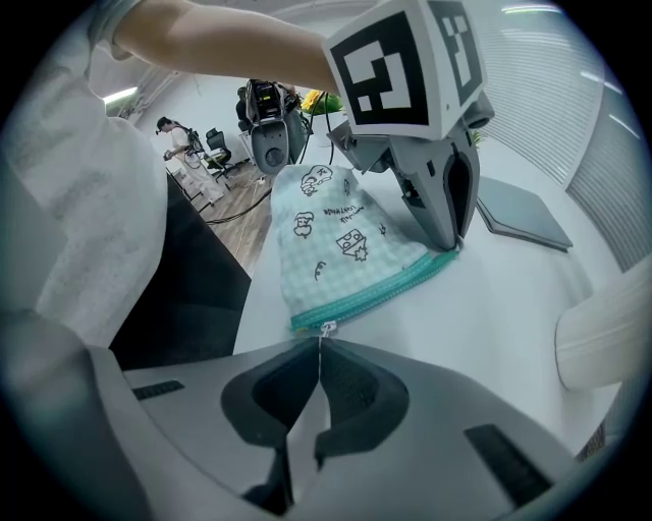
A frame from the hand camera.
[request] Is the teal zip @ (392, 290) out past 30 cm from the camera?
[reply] No
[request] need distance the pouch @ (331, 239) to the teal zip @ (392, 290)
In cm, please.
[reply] About 6.6 cm, straight-line.
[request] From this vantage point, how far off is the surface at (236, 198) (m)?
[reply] 1.842 m.
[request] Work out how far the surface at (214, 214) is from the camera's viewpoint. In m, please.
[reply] Depth: 1.765 m.
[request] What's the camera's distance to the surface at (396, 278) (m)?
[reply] 0.119 m, roughly.
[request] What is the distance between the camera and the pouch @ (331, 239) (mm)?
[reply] About 128 mm from the camera.
